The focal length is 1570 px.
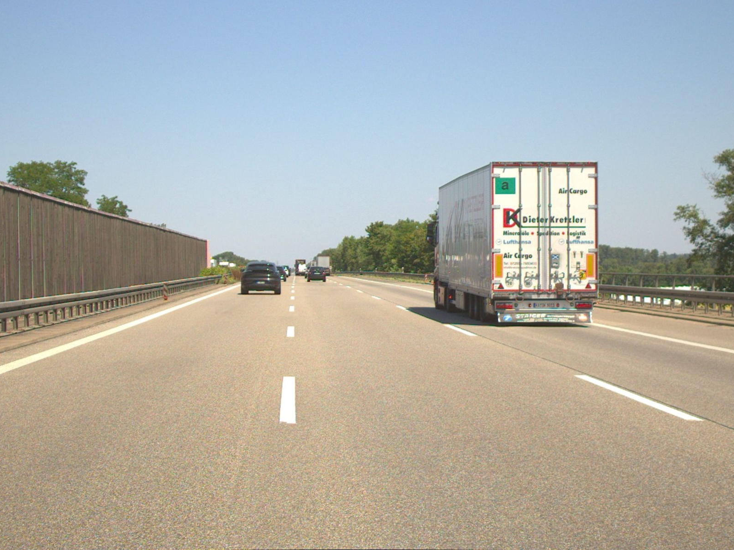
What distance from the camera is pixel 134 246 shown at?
61.9 meters

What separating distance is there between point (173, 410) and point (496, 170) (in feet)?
81.7

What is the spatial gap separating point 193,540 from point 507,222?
29161mm

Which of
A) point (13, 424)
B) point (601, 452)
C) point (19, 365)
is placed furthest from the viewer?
point (19, 365)

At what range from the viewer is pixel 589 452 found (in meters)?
12.5

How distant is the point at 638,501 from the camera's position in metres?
9.99

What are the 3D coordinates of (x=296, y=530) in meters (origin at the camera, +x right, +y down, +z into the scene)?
(-0.39, 1.42, 8.81)

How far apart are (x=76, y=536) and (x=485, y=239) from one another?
3394cm

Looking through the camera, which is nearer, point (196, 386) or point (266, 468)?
point (266, 468)

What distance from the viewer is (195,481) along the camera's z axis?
10747mm

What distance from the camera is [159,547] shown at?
328 inches

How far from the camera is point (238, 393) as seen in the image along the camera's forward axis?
17.8m

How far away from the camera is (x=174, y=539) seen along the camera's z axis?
8.51 m

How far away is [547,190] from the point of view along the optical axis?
36.8 meters

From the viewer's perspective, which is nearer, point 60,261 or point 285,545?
point 285,545

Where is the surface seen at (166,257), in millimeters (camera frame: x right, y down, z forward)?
(-9684, -831, 75870)

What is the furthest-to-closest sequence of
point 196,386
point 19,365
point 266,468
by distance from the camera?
point 19,365, point 196,386, point 266,468

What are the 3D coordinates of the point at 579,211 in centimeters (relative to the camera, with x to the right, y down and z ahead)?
(498, -148, 3691)

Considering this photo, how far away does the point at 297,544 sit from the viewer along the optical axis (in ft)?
27.7

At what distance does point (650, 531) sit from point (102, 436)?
613 centimetres

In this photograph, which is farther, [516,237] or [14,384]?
[516,237]

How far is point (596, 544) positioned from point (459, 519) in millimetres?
1006

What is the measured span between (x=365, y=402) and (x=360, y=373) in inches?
169
